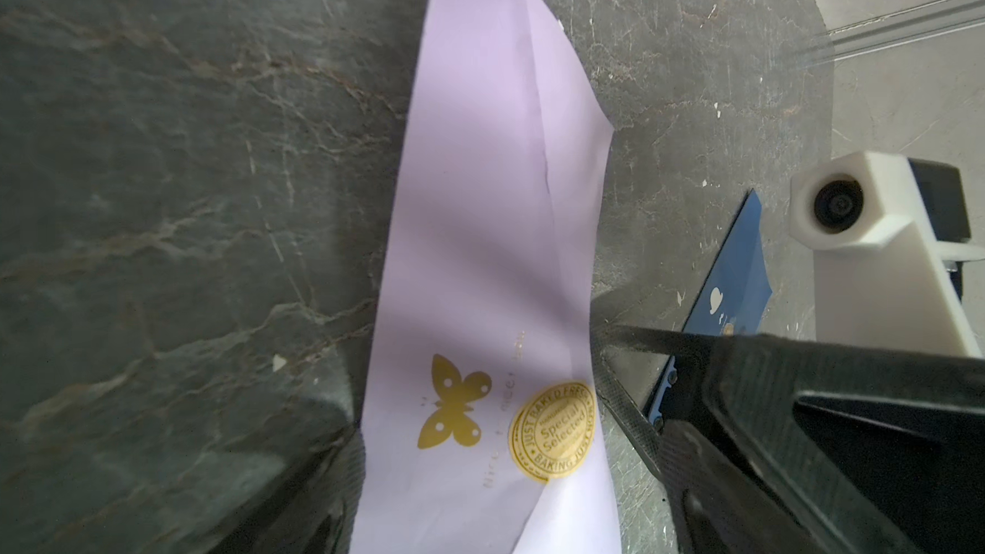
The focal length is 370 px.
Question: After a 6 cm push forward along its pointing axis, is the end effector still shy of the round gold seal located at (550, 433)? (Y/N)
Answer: N

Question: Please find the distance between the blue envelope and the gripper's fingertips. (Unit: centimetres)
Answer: 25.7

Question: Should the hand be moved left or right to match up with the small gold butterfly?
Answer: left

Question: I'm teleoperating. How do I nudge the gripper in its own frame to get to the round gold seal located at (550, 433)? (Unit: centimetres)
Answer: right 1.3, then down 3.3, then forward 3.0

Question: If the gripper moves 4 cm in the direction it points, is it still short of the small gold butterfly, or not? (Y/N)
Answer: N

